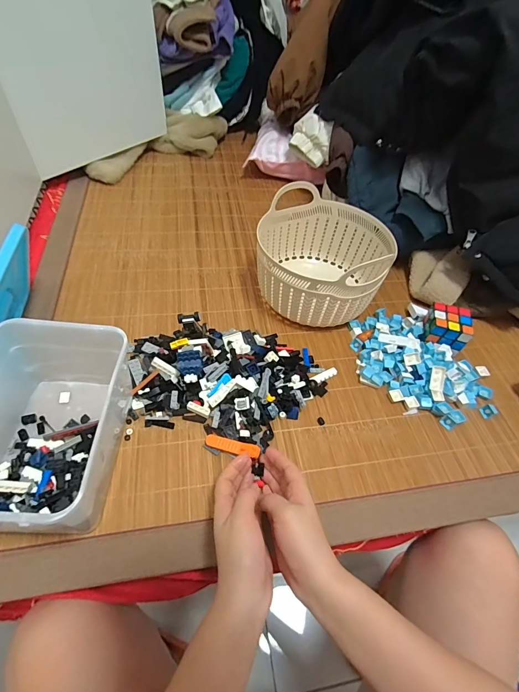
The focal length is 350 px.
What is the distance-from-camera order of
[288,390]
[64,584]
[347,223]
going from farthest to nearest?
[347,223] > [288,390] > [64,584]

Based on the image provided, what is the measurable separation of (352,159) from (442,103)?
7.55 inches

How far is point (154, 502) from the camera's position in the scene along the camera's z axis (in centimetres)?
41.7

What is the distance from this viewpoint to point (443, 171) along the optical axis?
62.0 cm

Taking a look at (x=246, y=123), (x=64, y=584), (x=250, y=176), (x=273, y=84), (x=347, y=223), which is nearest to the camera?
(x=64, y=584)

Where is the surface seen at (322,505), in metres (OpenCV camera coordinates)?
(0.077, 0.197, 0.427)

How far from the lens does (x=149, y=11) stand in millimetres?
761

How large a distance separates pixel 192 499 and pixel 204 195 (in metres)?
0.692

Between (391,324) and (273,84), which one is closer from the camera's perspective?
(391,324)

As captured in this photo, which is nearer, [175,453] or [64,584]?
[64,584]

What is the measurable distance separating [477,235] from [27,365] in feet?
2.433

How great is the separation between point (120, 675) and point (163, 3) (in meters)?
1.202

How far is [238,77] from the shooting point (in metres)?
0.969

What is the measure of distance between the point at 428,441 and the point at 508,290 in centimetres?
32.1

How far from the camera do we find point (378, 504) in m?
0.435

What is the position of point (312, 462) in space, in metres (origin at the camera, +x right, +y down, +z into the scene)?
(0.071, 0.154, 0.460)

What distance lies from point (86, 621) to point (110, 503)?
0.366ft

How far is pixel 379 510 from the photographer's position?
1.415 feet

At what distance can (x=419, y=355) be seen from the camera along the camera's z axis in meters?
0.561

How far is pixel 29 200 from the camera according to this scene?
2.263ft

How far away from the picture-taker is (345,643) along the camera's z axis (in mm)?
303

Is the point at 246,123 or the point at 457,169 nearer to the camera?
the point at 457,169

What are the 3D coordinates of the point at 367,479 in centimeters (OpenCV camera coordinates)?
(14.0, 17.4, 45.3)
